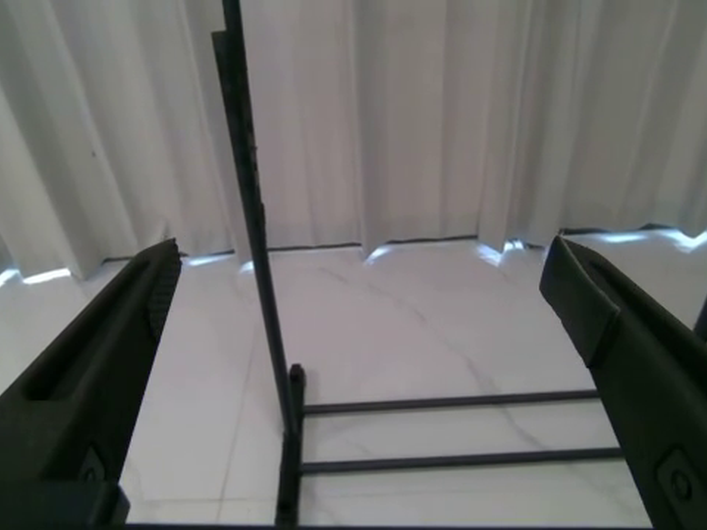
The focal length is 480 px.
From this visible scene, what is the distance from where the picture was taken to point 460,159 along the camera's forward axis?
1500mm

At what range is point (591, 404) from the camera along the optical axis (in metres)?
1.00

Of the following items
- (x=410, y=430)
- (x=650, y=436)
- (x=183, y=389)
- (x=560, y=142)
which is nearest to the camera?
(x=650, y=436)

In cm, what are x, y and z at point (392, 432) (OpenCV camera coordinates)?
(7.8, 33.4, 95.9)

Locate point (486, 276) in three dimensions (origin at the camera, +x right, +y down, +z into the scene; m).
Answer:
(0.393, 0.034, 1.441)

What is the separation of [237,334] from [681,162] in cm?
142.6

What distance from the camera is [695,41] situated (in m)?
1.34

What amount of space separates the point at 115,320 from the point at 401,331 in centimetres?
109.7

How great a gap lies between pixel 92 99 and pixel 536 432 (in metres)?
1.43

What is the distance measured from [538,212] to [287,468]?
110.3cm

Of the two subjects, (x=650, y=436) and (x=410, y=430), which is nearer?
(x=650, y=436)

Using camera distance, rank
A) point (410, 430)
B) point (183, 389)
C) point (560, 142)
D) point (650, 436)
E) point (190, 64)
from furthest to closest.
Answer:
1. point (560, 142)
2. point (190, 64)
3. point (183, 389)
4. point (410, 430)
5. point (650, 436)

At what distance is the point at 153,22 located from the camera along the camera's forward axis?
47.92 inches

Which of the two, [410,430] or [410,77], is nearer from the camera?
[410,430]

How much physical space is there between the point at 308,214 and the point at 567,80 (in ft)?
2.76

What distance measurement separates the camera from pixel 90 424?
0.430ft

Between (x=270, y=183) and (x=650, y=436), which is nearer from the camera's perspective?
(x=650, y=436)

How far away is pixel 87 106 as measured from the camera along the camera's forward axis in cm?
133.8

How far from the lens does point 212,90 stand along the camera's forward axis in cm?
129.2

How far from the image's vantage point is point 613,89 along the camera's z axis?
1.39 meters

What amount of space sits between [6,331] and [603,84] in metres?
1.81

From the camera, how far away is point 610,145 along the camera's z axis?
148.3 cm

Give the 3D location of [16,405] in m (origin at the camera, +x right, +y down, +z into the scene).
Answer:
(-0.093, 0.039, 0.125)
